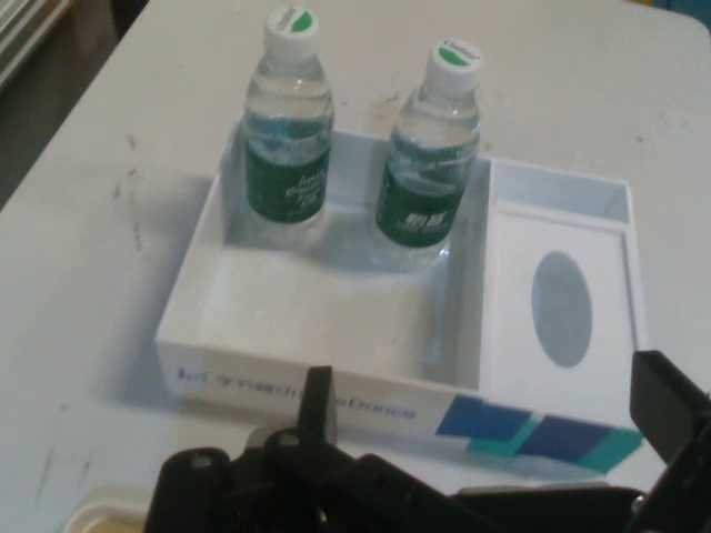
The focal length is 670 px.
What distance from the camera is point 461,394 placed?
401mm

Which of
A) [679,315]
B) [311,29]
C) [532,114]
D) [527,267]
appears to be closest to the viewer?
[311,29]

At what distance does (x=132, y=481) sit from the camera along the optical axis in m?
0.409

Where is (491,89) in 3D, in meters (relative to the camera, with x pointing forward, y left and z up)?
(0.668, -0.134, 0.175)

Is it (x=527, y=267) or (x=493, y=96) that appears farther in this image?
(x=493, y=96)

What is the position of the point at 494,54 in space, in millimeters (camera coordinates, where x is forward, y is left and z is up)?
(700, -143, 219)

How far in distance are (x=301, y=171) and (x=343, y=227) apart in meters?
0.100

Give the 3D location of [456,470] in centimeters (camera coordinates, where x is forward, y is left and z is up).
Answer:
(44.4, -6.5, -13.5)

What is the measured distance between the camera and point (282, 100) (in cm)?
41.7

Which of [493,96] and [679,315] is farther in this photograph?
[493,96]

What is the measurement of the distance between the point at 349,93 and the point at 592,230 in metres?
0.272

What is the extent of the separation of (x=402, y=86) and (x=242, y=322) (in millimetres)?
304

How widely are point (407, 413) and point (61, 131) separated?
37.3 cm

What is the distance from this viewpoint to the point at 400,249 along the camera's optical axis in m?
0.502

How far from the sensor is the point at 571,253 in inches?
18.60

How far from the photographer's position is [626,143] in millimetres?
647

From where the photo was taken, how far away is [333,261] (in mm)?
523

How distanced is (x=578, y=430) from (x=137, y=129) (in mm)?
423

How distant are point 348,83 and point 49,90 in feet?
1.651

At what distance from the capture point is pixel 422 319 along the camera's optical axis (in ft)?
1.652

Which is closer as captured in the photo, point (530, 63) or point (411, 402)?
point (411, 402)

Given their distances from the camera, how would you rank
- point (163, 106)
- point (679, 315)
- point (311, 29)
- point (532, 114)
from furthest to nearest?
point (532, 114), point (163, 106), point (679, 315), point (311, 29)

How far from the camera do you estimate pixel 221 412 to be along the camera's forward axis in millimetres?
441
